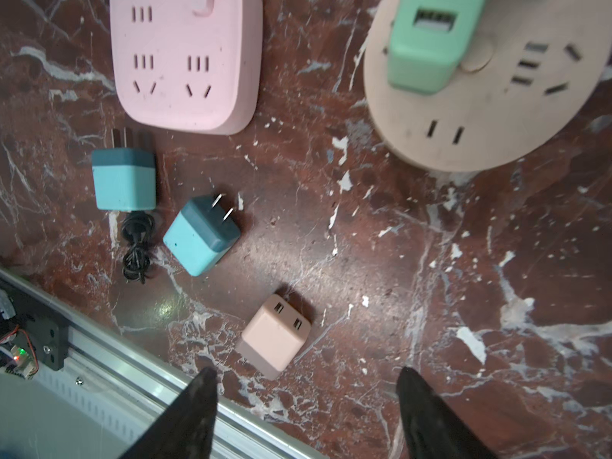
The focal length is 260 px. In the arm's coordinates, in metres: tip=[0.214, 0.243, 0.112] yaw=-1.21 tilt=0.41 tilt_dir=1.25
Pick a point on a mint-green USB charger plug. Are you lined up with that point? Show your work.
Mint-green USB charger plug: at (435, 26)
Spot straight below the gripper: (346, 274)
Error right in the picture ≈ 0.038 m
Error up in the picture ≈ 0.114 m
Picture right, in the arm's axes = (cos(yaw), sin(yaw)) = (cos(-1.21), sin(-1.21)) = (0.353, -0.936)
Picture up, in the arm's axes = (-sin(yaw), cos(yaw)) = (0.936, 0.353)
Move = error right · picture right + error up · picture up = 0.038 · (0.353, -0.936) + 0.114 · (0.936, 0.353) = (0.120, 0.005) m
Goal = tip + move = (0.214, 0.243) + (0.120, 0.005) = (0.334, 0.248) m
Distance to move = √(0.120² + 0.005²) = 0.120 m
Lined up (within 0.02 m)? 0.120 ≥ 0.02, so no
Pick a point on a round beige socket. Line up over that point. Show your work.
Round beige socket: at (524, 80)
Spot straight below the gripper: (346, 274)
Error right in the picture ≈ 0.081 m
Error up in the picture ≈ 0.107 m
Picture right, in the arm's axes = (cos(yaw), sin(yaw)) = (cos(-1.21), sin(-1.21)) = (0.353, -0.936)
Picture up, in the arm's axes = (-sin(yaw), cos(yaw)) = (0.936, 0.353)
Move = error right · picture right + error up · picture up = 0.081 · (0.353, -0.936) + 0.107 · (0.936, 0.353) = (0.129, -0.038) m
Goal = tip + move = (0.214, 0.243) + (0.129, -0.038) = (0.343, 0.205) m
Distance to move = √(0.129² + (-0.038)²) = 0.134 m
Lined up already (within 0.02 m)? 0.134 ≥ 0.02, so no
